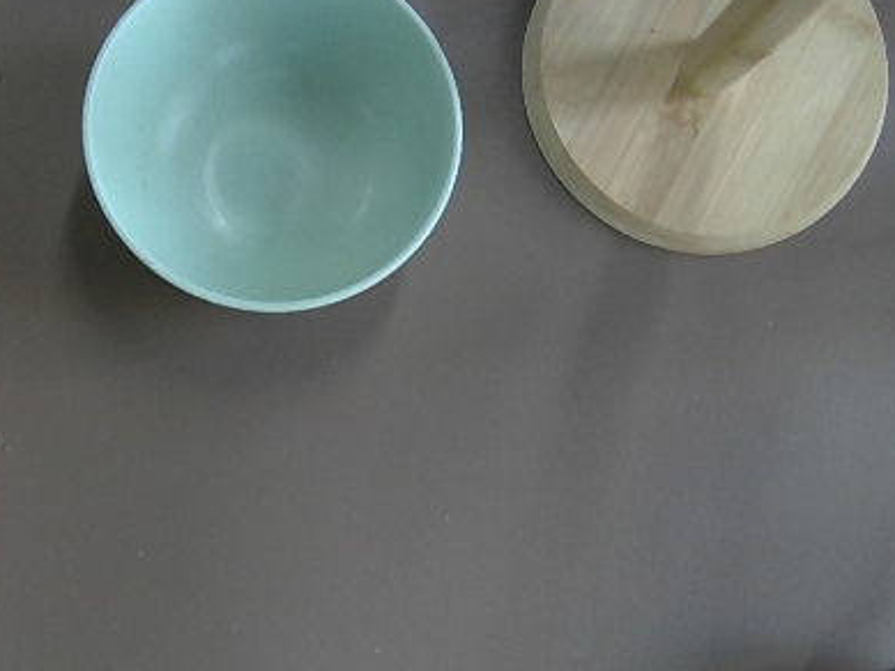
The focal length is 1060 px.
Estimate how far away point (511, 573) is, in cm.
41.9
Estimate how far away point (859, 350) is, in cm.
43.4
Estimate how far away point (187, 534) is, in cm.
41.6
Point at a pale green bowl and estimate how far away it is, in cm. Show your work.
Position in the image: (272, 125)
Endpoints: (142, 259), (401, 1)
Apparent span = √((401 - 142)² + (259 - 1)²) = 366 px
Physical span ≈ 13.2 cm
Distance from the camera = focal length × physical span / apparent span = 1060 × 13.2 / 366 = 38.2 cm
